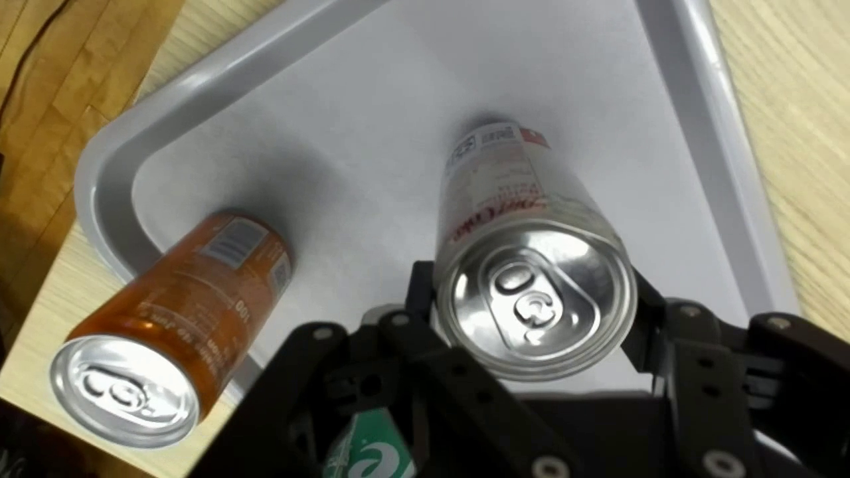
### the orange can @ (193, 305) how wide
0.054 m.

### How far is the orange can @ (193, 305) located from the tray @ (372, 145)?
0.107 m.

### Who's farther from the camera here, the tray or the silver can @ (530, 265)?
The tray.

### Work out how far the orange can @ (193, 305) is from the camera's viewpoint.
0.185 m.

